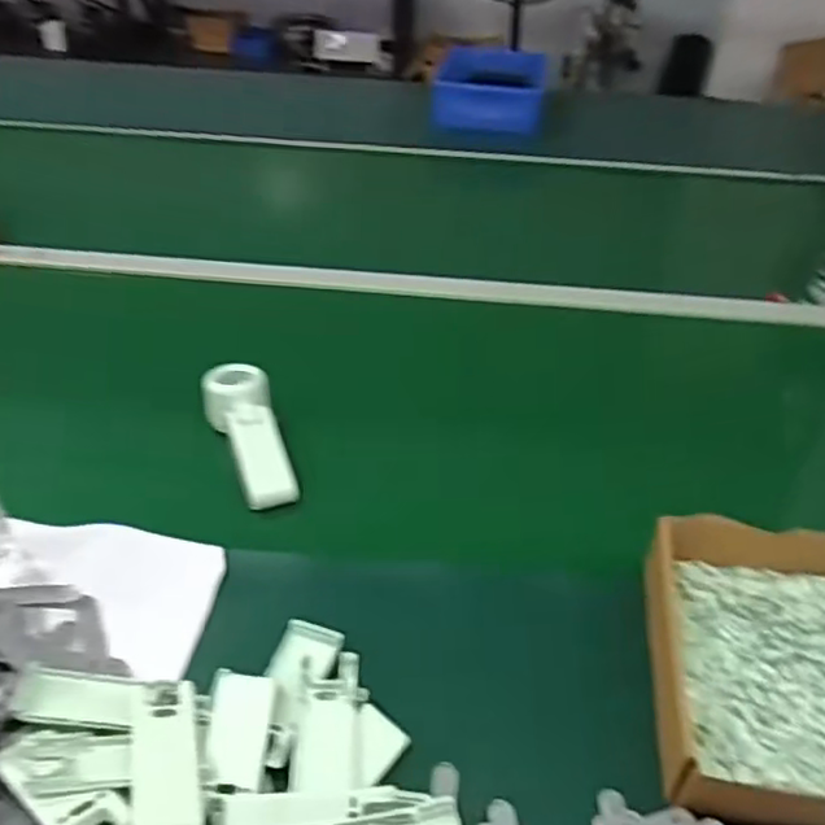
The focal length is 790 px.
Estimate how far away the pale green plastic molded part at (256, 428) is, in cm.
73.2
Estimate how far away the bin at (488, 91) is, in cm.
162.5
